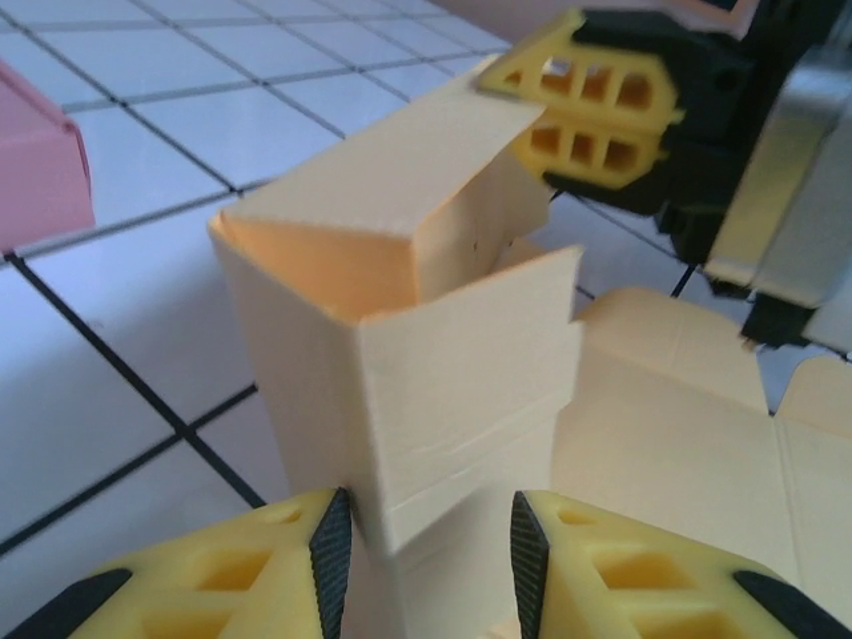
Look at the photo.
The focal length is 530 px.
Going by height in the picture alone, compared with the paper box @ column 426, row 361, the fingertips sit lower.
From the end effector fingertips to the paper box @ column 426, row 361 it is 0.034 m.
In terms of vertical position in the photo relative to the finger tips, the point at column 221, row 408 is further up.
